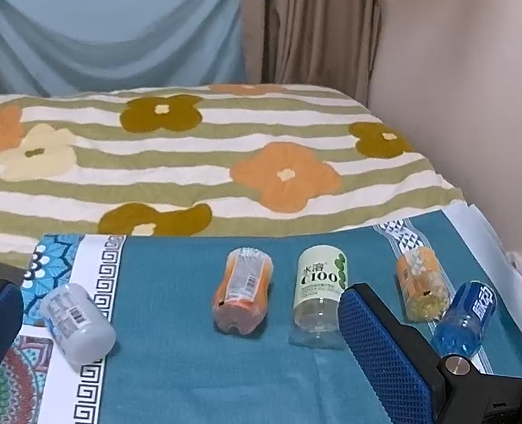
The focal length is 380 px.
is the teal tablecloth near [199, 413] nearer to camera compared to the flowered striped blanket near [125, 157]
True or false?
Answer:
true
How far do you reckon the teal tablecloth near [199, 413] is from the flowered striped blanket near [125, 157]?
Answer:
approximately 0.773 m
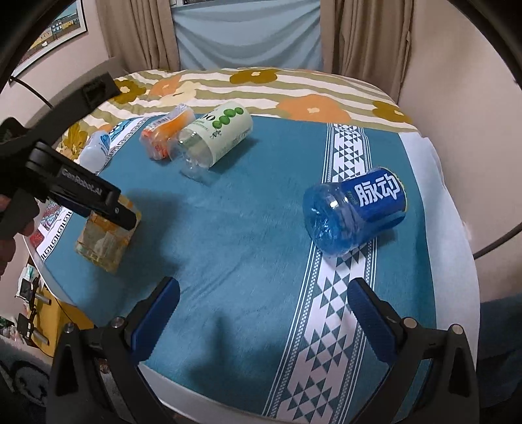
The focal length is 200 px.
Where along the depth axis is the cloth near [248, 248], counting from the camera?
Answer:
approximately 0.193 m
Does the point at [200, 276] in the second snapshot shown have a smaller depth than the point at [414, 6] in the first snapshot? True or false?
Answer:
true
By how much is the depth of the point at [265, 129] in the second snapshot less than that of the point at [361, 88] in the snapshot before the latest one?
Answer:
1.242 m
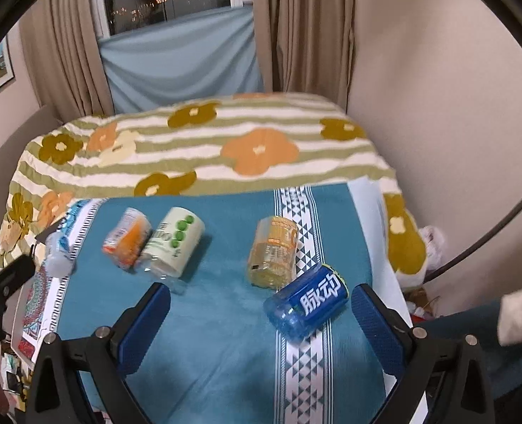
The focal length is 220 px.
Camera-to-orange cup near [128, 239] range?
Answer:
approximately 0.282 m
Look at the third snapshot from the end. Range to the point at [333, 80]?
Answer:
approximately 1.595 m
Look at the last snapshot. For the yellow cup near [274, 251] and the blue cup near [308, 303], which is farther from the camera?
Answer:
the yellow cup
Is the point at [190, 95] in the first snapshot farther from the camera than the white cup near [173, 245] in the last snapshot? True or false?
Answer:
true
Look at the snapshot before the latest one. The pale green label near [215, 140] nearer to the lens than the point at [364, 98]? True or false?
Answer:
true
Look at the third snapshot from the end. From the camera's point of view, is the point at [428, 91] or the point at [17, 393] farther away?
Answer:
the point at [428, 91]
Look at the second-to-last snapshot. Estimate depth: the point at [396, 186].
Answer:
approximately 0.148 m
